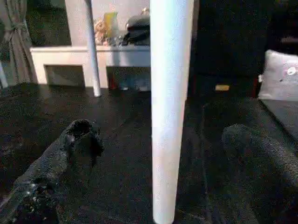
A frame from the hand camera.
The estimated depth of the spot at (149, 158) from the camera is 38.0 cm.
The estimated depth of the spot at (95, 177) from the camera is 33.2 cm.
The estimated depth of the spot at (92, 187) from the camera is 30.8 cm.
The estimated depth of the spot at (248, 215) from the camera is 24.3 cm.
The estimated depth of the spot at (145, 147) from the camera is 41.9 cm.
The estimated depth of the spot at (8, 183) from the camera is 32.4 cm.
